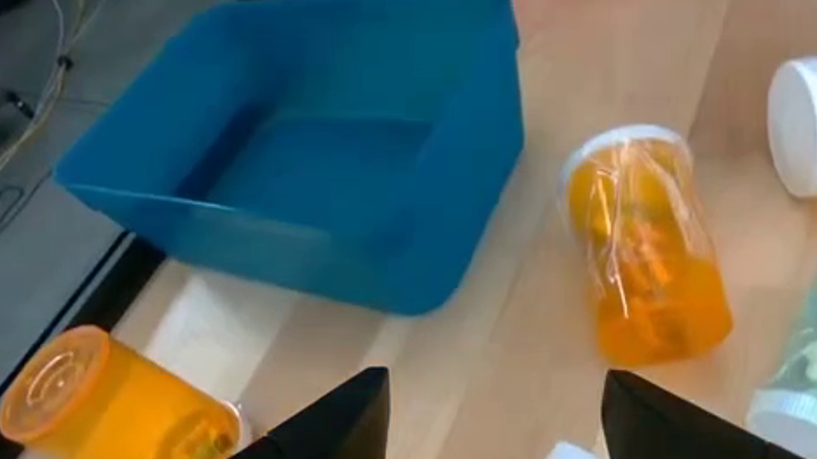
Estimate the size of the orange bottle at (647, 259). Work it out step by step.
Physical span: about 7.6 cm
Opposite edges: (614, 129), (672, 358)
Apparent span = sqrt((672 - 614)^2 + (358 - 129)^2) = 236 px
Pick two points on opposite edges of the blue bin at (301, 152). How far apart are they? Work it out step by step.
Physical span: about 20.9 cm
Opposite edges: (56, 169), (523, 143)
Apparent span = sqrt((523 - 56)^2 + (169 - 143)^2) = 468 px
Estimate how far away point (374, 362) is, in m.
0.224
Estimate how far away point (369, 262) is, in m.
0.191
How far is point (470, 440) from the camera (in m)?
0.193
